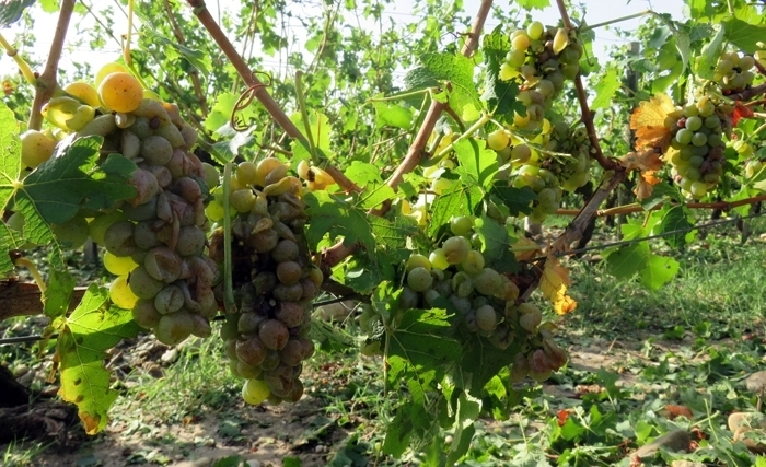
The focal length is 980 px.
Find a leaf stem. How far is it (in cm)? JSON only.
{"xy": [228, 245], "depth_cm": 60.0}
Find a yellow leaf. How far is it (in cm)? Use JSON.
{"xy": [556, 285], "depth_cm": 77.5}
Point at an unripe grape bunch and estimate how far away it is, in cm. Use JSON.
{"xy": [155, 208], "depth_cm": 55.2}
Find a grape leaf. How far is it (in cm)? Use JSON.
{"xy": [91, 354], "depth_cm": 62.7}
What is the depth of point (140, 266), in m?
0.557
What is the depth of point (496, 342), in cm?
72.2
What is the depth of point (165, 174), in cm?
55.9
